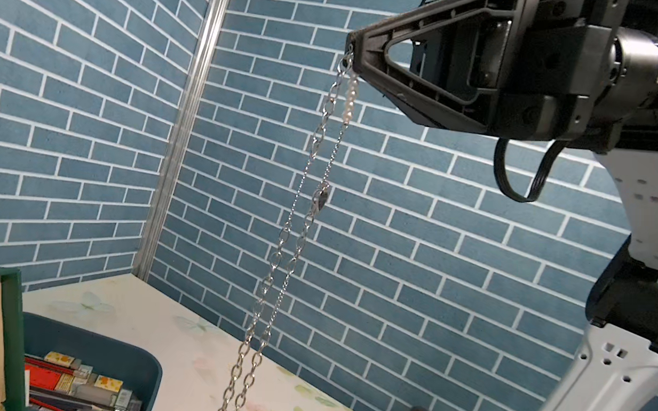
proximity winner point (553,107) vs point (196,320) ... Point (553,107)
which farther point (215,123) vs point (49,357) ... Point (215,123)
point (566,270) camera range ... 69.7 cm
depth at point (636,183) ... 39.9 cm
depth at point (549,125) ... 19.2 cm
distance from point (566,270) to point (636,183) ... 33.9 cm
distance from point (49,357) to point (196,320) ... 34.4 cm
